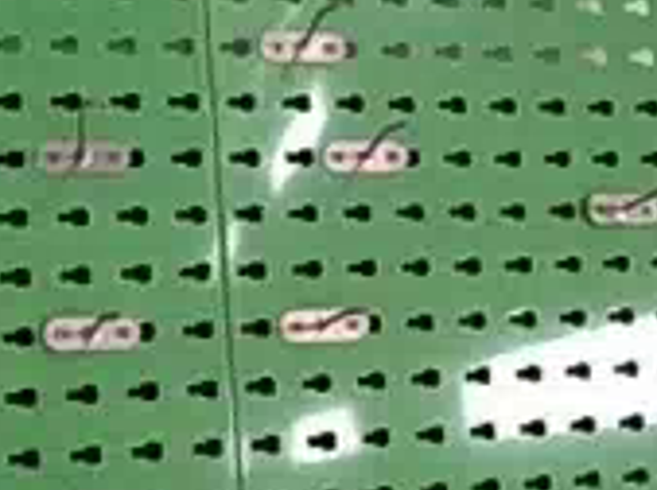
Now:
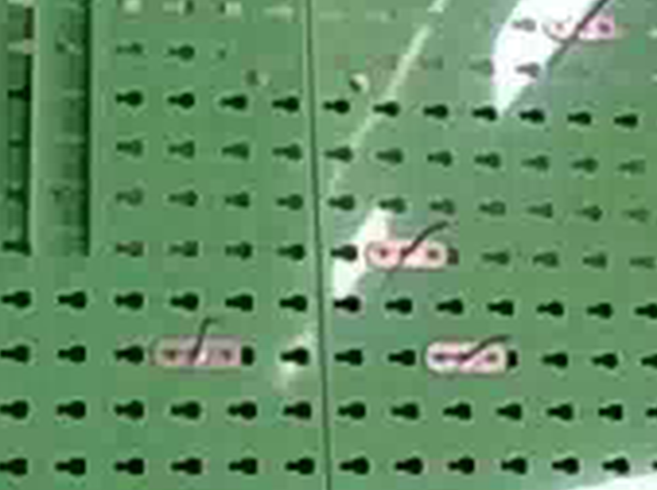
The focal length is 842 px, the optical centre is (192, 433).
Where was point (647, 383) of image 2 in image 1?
[550, 181]
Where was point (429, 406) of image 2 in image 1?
[328, 208]
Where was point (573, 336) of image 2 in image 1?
[476, 134]
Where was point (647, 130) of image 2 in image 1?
out of view
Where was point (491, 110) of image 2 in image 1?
out of view
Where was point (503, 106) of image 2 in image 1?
out of view
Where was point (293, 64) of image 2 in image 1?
out of view
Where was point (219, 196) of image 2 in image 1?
out of view
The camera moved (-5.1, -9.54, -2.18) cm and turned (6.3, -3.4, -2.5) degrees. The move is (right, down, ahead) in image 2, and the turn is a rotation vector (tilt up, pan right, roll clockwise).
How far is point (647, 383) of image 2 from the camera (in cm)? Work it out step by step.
Match in image 1: (550, 181)
Lens distortion: small
With the camera's turn undone = (550, 181) rotated by (-6.3, 3.4, 2.5) degrees = (609, 290)
Shift in y = 290 - 383 = -93 px
Pixels from centre = 290 - 433 = -143 px
Depth = (focal length × move down - pixels from centre × move ahead) / shift = (842 × (-9.54) - (-143) × (-2.18)) / (-93) = (-8032.68 - 311.74) / (-93) = -8344.42 / (-93) = 89.7 cm
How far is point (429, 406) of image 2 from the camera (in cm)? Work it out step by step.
Match in image 1: (328, 208)
Lens distortion: small
With the camera's turn undone = (328, 208) rotated by (-6.3, 3.4, 2.5) degrees = (384, 310)
Shift in y = 310 - 406 = -96 px
Pixels from centre = 310 - 433 = -123 px
Depth = (focal length × move down - pixels from centre × move ahead) / shift = (842 × (-9.54) - (-123) × (-2.18)) / (-96) = (-8032.68 - 268.14) / (-96) = -8300.82 / (-96) = 86.5 cm
